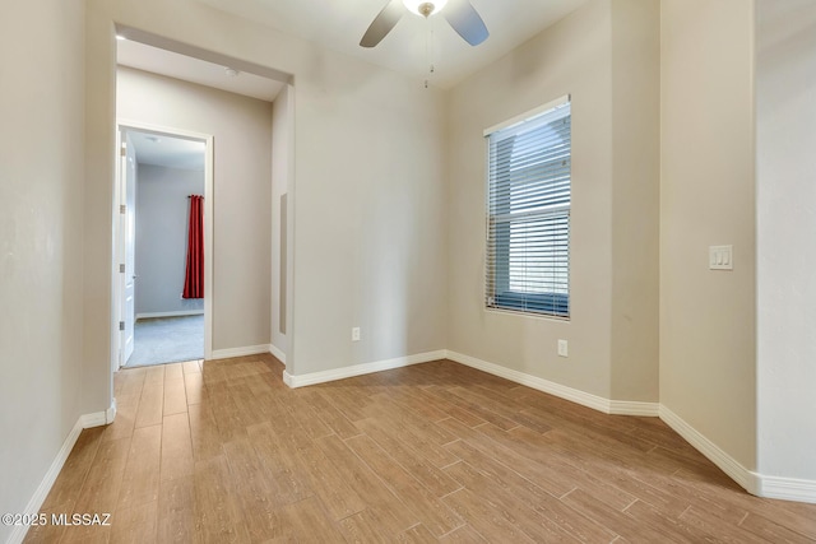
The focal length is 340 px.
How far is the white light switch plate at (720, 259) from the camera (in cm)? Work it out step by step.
Endpoints: (720, 245), (720, 270)
Actual size ≈ 12.8 cm
Size in pixels = 270 - 245 = 25 px
Depth = focal length × actual size / size in pixels = 340 × 12.8 / 25 = 174.1 cm
